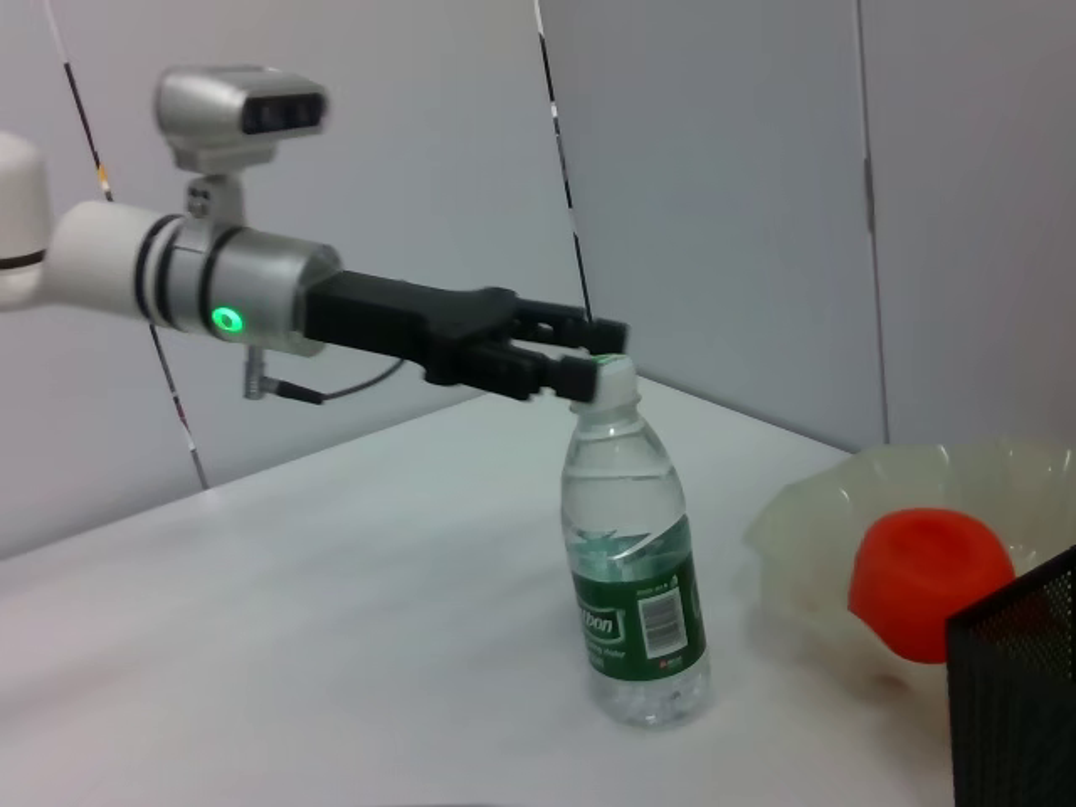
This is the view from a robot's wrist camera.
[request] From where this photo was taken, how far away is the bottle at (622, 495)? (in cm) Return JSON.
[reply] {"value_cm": 45.9}
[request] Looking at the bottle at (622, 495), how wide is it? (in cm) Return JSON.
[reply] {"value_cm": 5.6}
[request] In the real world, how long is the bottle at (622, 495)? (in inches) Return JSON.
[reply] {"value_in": 7.2}
